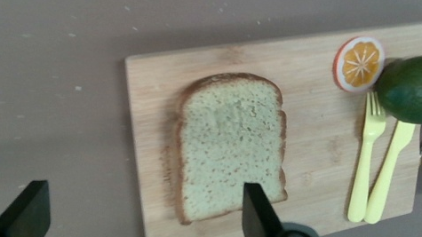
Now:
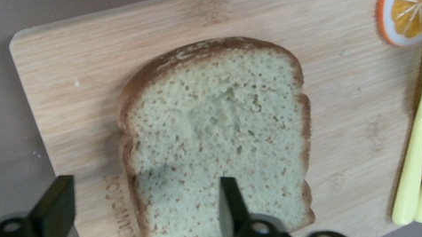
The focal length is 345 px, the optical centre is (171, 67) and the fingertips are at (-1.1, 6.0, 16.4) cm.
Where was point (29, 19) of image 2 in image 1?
[136, 50]
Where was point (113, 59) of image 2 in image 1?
[177, 76]
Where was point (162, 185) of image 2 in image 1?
[195, 151]
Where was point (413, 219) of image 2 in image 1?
[363, 219]
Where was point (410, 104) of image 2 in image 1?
[358, 132]
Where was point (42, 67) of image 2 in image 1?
[140, 76]
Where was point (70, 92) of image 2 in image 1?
[152, 92]
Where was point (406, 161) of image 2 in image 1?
[357, 173]
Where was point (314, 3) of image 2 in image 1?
[293, 59]
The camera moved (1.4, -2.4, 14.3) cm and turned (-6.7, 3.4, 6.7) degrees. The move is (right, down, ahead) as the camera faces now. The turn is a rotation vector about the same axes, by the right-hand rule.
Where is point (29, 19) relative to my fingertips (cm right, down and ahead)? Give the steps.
In image 1: (136, 50)
Lens distortion: small
With the camera's turn undone = (136, 50) rotated by (6.7, -3.4, -6.7) degrees = (110, 14)
Parallax in x = 110 - 29 = 81 px
Pixels from centre = 110 - 171 = -61 px
Depth = (focal length * move right - pixels from centre * move ahead) / parallax = (345 * 1.4 - (-61) * 14.3) / 81 = (483 - (-872.3)) / 81 = 1355.3 / 81 = 16.7 cm
Right of the camera = (x - centre x) * depth / focal length = (29 - 171) * 16.7 / 345 = -6.9 cm
Down from the camera = (y - centre y) * depth / focal length = (19 - 67) * 16.7 / 345 = -2.3 cm
From the fingertips = (right, down, depth) - fingertips = (-6.9, -2.3, 16.7) - (-1.1, 6.0, 16.4) = (-5.8, -8.3, 0.3) cm
Between the fingers? no
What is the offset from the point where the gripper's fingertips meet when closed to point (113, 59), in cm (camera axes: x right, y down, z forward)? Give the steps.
In image 1: (177, 76)
Lens distortion: small
With the camera's turn undone = (177, 76) rotated by (6.7, -3.4, -6.7) degrees = (155, 36)
Parallax in x = 155 - 113 = 42 px
Pixels from centre = 155 - 171 = -16 px
Depth = (focal length * move right - pixels from centre * move ahead) / parallax = (345 * 1.4 - (-16) * 14.3) / 42 = (483 - (-228.8)) / 42 = 711.8 / 42 = 16.9 cm
Right of the camera = (x - centre x) * depth / focal length = (113 - 171) * 16.9 / 345 = -2.8 cm
Down from the camera = (y - centre y) * depth / focal length = (59 - 67) * 16.9 / 345 = -0.4 cm
From the fingertips = (right, down, depth) - fingertips = (-2.8, -0.4, 16.9) - (-1.1, 6.0, 16.4) = (-1.7, -6.4, 0.5) cm
Between the fingers? no
